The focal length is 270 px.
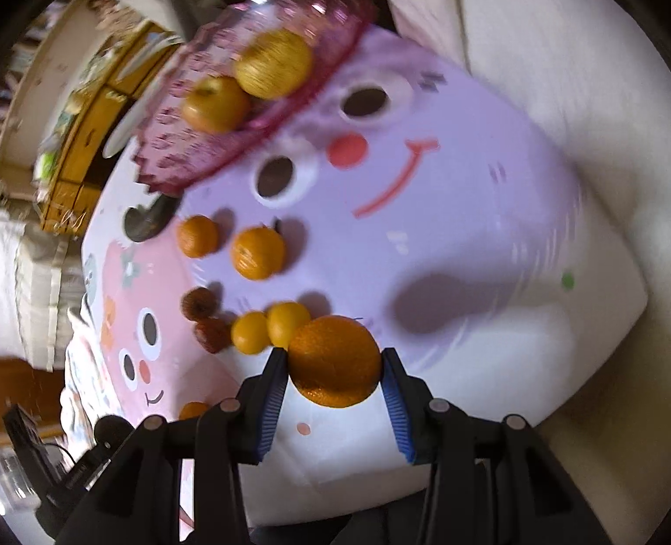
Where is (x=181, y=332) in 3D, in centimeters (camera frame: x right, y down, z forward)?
(-16.6, 6.2, 24.8)

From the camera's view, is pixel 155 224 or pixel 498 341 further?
pixel 155 224

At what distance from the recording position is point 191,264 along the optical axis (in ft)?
0.808

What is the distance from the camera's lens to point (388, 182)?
18.0 centimetres

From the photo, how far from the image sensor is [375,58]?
189 mm

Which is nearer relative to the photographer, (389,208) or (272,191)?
(389,208)

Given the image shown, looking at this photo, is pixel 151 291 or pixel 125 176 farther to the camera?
pixel 125 176

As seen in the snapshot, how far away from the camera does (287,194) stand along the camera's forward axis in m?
0.209

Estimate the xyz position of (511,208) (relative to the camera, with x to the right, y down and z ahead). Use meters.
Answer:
(0.118, -0.044, 0.148)

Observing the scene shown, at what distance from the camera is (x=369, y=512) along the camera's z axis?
0.541 feet

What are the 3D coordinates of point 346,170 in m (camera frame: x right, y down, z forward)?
(0.008, -0.077, 0.191)

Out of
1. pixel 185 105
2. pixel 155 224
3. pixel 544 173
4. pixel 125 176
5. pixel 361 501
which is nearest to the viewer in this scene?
pixel 544 173

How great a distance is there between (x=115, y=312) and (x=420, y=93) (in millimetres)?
492

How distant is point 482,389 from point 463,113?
0.200 m

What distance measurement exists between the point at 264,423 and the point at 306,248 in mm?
144

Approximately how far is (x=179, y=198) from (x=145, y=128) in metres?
0.099

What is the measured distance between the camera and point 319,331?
0.111 m

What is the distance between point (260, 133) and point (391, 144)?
0.124m

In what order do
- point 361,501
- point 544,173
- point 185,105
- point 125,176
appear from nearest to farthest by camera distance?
point 544,173 → point 361,501 → point 185,105 → point 125,176

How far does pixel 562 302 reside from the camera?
0.131 m

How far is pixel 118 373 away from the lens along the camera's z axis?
1.045ft

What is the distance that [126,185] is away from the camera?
33.3 centimetres

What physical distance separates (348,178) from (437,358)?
0.464 feet
